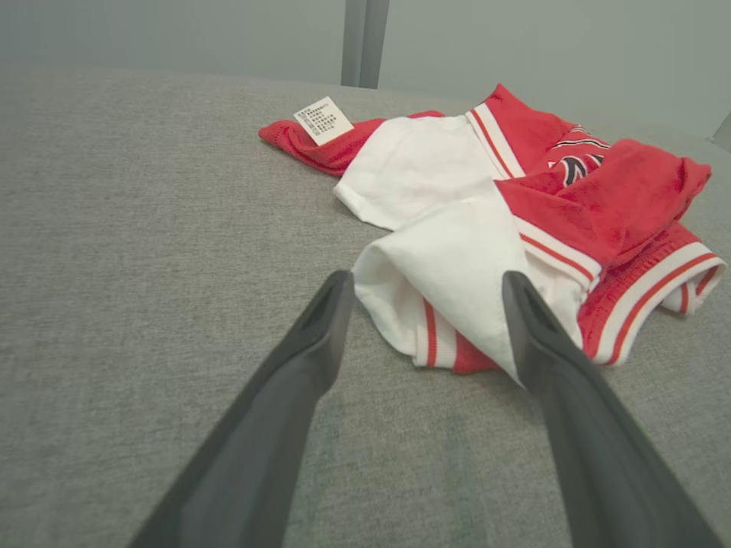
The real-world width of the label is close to 24 mm.
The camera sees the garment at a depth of 176 mm.
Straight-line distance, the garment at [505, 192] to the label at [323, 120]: 124 mm.
